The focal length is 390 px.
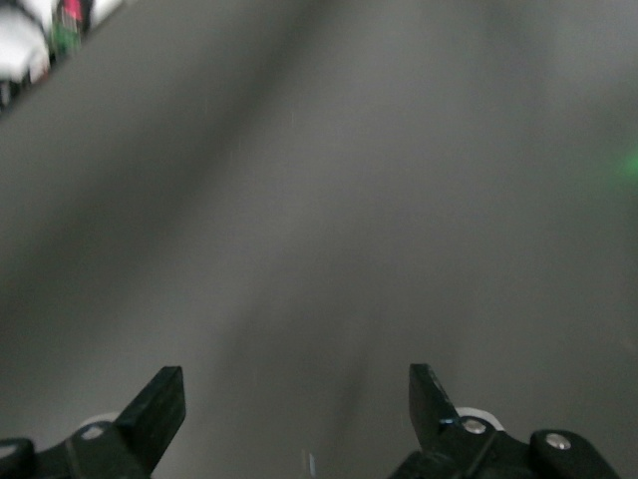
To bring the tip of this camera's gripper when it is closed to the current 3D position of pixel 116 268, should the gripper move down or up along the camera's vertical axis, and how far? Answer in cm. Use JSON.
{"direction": "up", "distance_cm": 3.7}

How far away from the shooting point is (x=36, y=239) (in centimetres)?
36.3

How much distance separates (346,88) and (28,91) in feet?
1.252

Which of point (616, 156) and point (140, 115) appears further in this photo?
point (616, 156)

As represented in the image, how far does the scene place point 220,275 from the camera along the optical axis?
41.3cm

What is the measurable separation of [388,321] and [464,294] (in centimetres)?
12.5

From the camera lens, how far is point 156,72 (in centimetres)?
45.8

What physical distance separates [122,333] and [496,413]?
44.5cm

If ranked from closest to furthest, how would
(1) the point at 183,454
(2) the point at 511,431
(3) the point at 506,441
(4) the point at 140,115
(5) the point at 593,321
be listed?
(3) the point at 506,441, (1) the point at 183,454, (4) the point at 140,115, (2) the point at 511,431, (5) the point at 593,321

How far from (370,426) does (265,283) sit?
194mm

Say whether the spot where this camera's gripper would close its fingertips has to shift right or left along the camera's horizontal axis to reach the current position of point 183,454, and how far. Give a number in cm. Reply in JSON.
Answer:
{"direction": "left", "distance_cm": 11.7}

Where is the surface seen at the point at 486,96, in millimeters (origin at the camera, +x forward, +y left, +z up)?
(665, -285, 255)

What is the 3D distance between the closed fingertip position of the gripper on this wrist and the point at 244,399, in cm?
24.9

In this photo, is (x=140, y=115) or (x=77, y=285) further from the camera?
(x=140, y=115)

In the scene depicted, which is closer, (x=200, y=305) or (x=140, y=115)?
(x=200, y=305)

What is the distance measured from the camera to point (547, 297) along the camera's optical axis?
0.572 meters

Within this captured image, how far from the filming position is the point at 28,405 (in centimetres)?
32.4

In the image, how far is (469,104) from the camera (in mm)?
640

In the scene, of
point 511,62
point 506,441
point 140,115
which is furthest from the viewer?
point 511,62

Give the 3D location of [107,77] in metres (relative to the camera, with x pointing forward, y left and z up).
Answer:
(0.435, 0.244, 0.189)

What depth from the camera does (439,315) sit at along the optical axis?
19.48 inches

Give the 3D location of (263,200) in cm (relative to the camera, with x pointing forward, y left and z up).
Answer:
(45.7, 6.9, 5.2)

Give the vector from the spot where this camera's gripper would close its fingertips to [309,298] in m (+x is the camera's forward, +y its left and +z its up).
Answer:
(0.276, 0.004, 0.000)

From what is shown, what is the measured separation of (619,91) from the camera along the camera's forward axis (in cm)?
82.7

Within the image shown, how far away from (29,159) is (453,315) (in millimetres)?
510

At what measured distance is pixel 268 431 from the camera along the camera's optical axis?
384 mm

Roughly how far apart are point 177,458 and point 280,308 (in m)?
0.169
